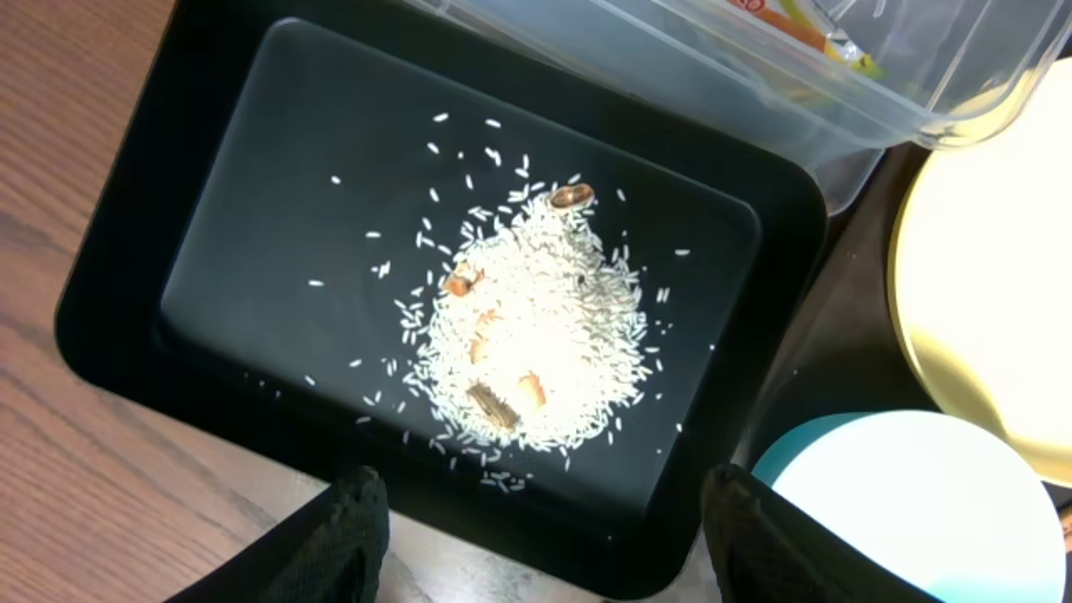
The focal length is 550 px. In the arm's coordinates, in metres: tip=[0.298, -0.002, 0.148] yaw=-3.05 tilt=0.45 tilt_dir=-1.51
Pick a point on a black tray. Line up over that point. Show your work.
Black tray: pixel (548, 526)
Where the gripper would land: (533, 377)
Error right in the image ≈ 0.008 m
Error up in the image ≈ -0.070 m
Image right, in the arm's axes = (cos(yaw), sin(yaw)) = (cos(-3.05), sin(-3.05)) = (-0.996, -0.091)
Image up, in the arm's axes = (-sin(yaw), cos(yaw)) = (0.091, -0.996)
Move = error right × image right + error up × image up = 0.008 × (-0.996, -0.091) + (-0.070) × (0.091, -0.996) = (-0.014, 0.069) m
Goal = tip + move = (0.298, -0.002) + (-0.014, 0.069) = (0.284, 0.067) m
Distance to move = √((-0.014)² + 0.069²) = 0.070 m
Lined up before moving (within 0.02 m)? 0.070 ≥ 0.02, so no
